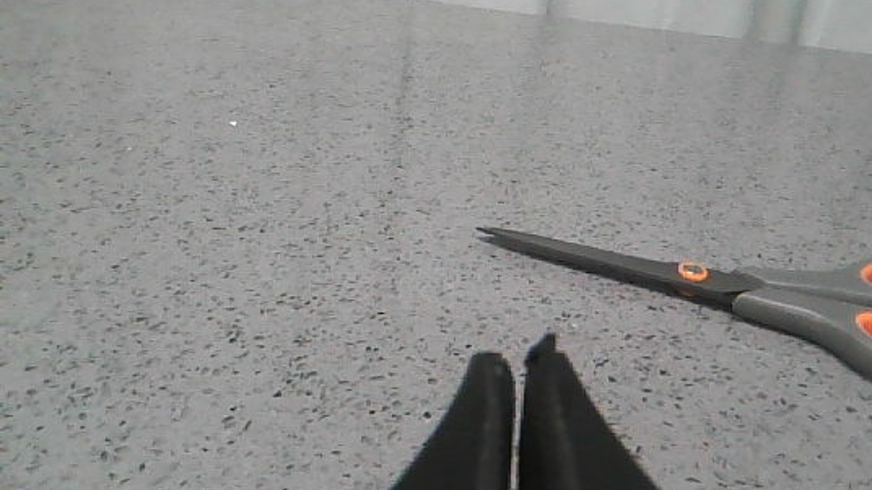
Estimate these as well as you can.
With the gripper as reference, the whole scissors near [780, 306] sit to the right.
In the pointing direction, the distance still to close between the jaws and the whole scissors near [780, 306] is 14.3 centimetres.
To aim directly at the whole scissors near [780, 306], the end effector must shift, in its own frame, down.
